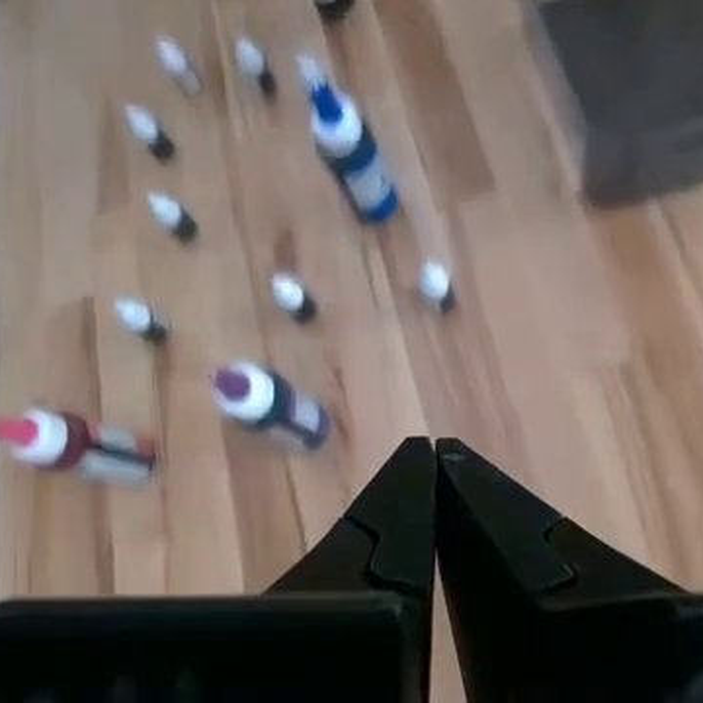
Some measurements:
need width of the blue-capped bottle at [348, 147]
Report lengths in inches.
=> 1.2
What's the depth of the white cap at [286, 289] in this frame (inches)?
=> 15.3
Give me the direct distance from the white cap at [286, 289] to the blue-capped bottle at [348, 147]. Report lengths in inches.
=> 3.6
